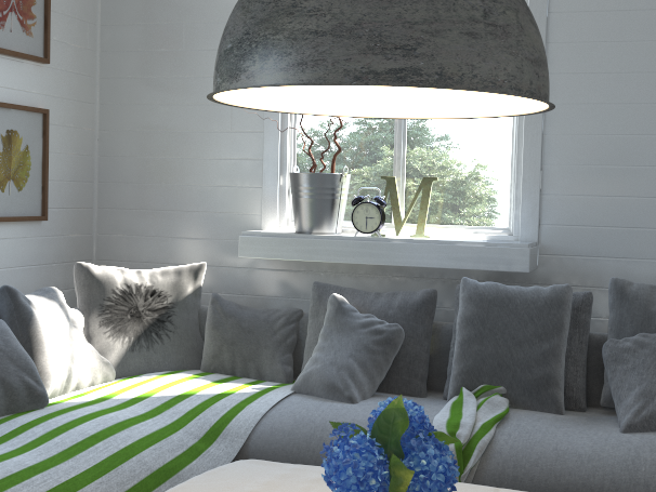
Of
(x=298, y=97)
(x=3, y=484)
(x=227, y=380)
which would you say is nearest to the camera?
(x=298, y=97)

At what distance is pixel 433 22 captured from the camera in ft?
4.59

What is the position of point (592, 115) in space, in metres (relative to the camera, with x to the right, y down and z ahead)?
(1.28, -0.63, 4.59)

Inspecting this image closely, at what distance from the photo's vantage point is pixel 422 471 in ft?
5.32

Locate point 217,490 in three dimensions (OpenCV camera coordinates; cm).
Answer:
(-26, 58, 230)

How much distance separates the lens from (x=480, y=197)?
4.87 metres

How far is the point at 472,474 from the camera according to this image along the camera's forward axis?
348 cm

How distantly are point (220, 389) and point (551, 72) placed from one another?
219 cm

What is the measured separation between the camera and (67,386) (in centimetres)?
418

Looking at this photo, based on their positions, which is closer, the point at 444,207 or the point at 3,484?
the point at 3,484

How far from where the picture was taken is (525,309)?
4.15 meters

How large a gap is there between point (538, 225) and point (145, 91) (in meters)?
2.30

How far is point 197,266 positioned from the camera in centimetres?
491

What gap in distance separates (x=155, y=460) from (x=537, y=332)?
1686mm

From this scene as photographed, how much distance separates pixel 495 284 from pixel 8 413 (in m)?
2.09

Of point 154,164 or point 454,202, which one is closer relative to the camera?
point 454,202

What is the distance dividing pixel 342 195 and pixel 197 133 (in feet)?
3.18

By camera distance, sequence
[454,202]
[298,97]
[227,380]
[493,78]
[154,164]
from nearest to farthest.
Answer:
1. [493,78]
2. [298,97]
3. [227,380]
4. [454,202]
5. [154,164]

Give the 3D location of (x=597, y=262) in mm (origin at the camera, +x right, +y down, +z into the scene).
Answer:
(1307, 79, 4615)

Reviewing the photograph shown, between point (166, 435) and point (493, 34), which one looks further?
point (166, 435)

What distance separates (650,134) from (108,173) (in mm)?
2950

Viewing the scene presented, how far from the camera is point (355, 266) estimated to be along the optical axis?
5.03 m

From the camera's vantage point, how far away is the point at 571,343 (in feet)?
13.8
